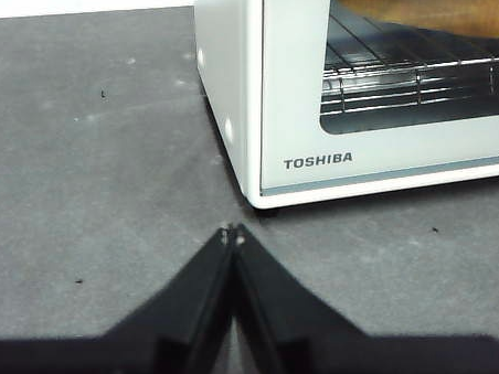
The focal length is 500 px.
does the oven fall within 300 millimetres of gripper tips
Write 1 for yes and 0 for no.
1
